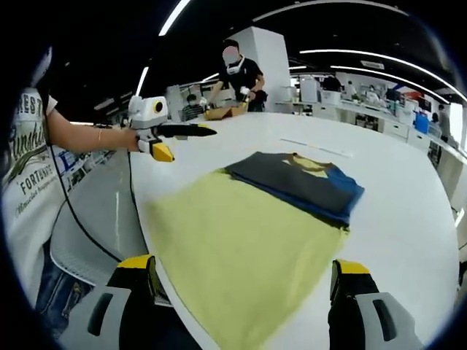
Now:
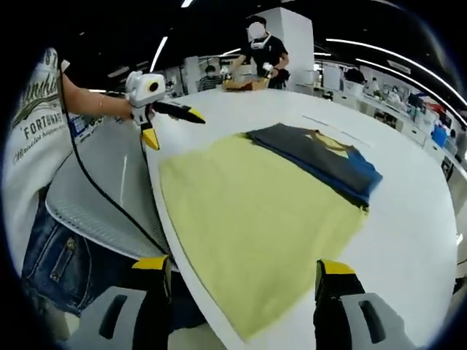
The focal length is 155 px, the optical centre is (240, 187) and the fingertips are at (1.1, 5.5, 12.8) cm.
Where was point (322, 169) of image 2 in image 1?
[299, 196]
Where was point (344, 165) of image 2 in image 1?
[323, 187]
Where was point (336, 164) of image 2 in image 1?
[313, 187]
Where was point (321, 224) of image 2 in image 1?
[299, 254]
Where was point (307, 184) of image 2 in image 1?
[284, 214]
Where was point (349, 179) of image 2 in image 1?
[328, 200]
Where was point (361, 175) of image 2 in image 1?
[340, 193]
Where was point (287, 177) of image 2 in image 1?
[265, 210]
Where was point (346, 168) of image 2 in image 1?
[324, 189]
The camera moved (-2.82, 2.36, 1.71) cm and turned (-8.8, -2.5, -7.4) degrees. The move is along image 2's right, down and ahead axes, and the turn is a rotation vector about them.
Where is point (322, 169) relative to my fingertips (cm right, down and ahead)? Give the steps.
In image 1: (299, 196)
Lens distortion: too large to triangulate
Depth ≈ 26.1 cm
Right of the camera ≈ 15.5 cm
Down from the camera ≈ -3.5 cm
From the fingertips = (right, down, depth) − fingertips = (15.5, -3.5, 26.1) − (1.1, 5.5, 12.8) = (14.4, -9.0, 13.3) cm
Is that point where the fingertips would close? no
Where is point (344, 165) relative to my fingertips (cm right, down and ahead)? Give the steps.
In image 1: (323, 187)
Lens distortion: too large to triangulate
Depth ≈ 26.6 cm
Right of the camera ≈ 21.5 cm
Down from the camera ≈ -4.6 cm
From the fingertips = (right, down, depth) − fingertips = (21.5, -4.6, 26.6) − (1.1, 5.5, 12.8) = (20.4, -10.1, 13.8) cm
Is that point where the fingertips would close? no
